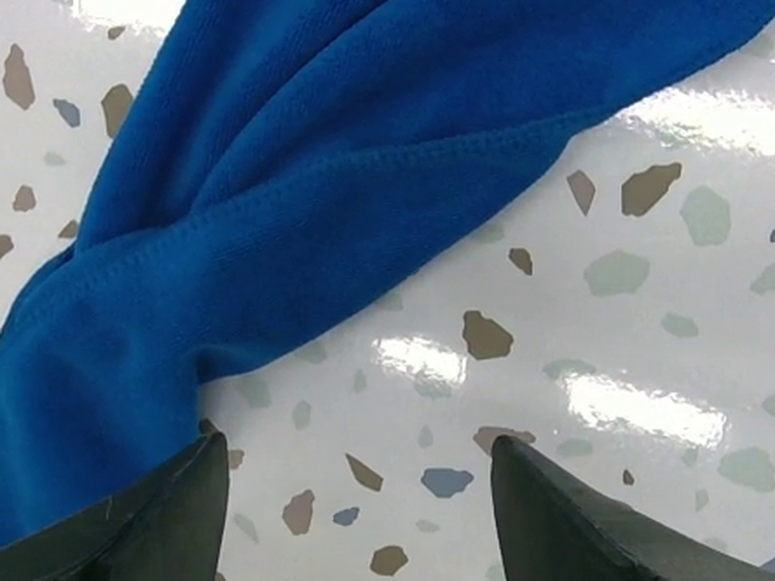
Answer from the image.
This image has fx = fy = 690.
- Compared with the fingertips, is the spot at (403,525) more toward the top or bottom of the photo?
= bottom
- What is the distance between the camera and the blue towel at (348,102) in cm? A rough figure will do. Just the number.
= 21
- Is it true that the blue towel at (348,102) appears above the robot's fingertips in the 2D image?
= yes
